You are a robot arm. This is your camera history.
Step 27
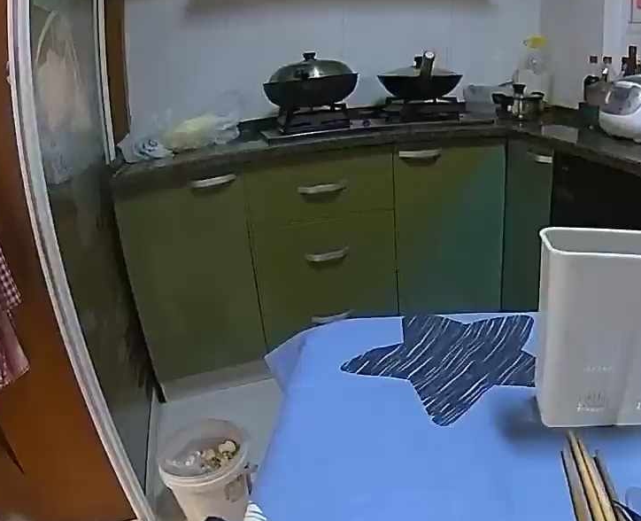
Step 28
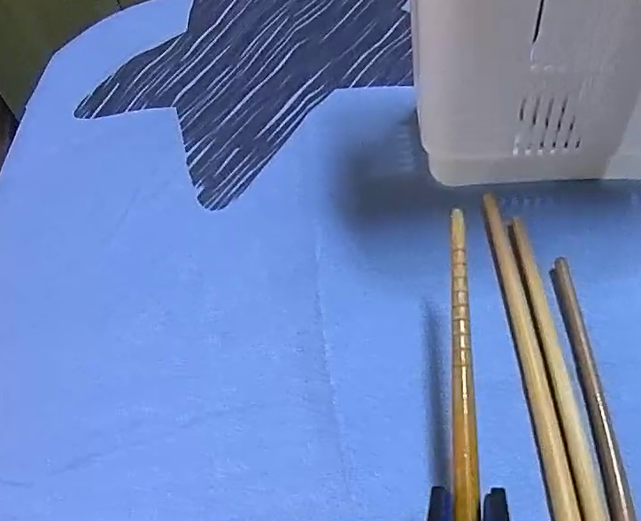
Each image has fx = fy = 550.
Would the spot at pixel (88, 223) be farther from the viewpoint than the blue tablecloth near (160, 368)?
yes
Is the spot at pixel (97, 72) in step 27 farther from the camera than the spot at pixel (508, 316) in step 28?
yes
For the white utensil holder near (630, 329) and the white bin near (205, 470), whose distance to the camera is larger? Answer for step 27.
the white bin
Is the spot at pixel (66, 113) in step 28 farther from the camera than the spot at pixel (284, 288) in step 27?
no
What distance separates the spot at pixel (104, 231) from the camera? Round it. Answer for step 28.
0.2 metres
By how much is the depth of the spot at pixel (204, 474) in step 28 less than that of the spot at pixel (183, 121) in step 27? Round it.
1.6 metres
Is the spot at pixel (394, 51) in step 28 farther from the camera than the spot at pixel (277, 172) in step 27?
no
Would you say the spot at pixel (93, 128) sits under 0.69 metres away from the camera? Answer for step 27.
no
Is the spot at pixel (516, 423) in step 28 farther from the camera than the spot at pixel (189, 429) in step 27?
no
